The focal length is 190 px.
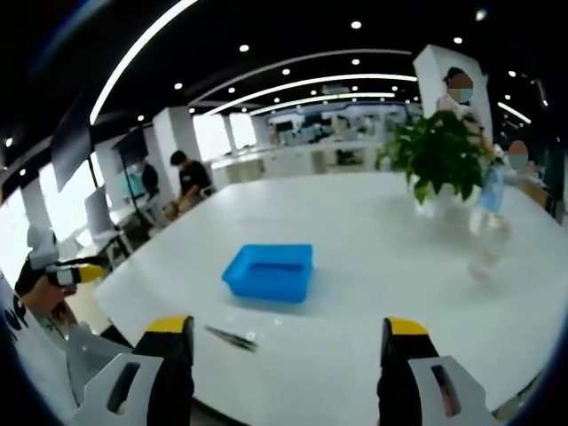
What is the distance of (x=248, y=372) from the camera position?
0.717 feet

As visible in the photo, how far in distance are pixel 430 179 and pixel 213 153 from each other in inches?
206.21

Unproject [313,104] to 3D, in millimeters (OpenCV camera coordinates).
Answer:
(766, -3439, 4477)

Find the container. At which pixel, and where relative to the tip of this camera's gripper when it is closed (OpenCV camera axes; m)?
(269, 272), offset (-0.043, 0.043, 0.298)

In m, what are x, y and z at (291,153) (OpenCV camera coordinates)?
(0.072, -1.046, 2.591)

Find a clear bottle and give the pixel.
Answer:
(485,223)

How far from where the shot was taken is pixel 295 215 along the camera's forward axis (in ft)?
2.204

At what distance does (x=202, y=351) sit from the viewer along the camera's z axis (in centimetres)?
25.4

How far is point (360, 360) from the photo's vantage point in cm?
20.6

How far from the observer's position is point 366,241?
45.7 cm

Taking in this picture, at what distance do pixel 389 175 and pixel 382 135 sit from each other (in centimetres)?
219.9

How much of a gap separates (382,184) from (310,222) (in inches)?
18.59

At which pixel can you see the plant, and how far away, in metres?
(438, 155), 0.334 metres

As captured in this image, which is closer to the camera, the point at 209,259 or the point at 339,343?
the point at 339,343

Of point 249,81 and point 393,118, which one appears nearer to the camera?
point 249,81

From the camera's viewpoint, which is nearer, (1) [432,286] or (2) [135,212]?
(1) [432,286]

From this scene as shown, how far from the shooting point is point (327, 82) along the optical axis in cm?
395.3

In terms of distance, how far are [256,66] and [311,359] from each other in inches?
153.91

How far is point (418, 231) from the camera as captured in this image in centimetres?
44.0

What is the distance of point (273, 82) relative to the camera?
356.1 cm

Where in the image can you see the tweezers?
(232, 338)
